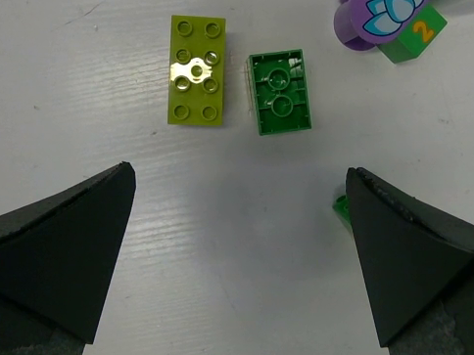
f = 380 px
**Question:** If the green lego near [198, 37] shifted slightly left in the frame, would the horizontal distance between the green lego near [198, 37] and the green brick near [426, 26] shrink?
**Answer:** No.

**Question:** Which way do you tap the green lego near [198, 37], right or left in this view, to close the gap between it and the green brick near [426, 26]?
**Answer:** Right.

